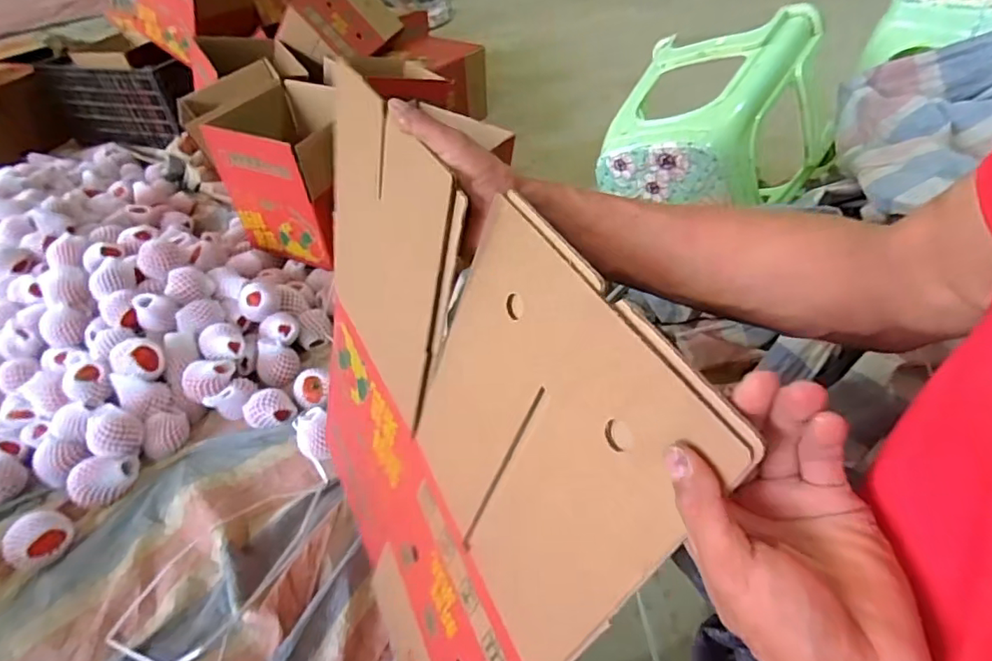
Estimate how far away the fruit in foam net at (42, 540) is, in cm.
79.3
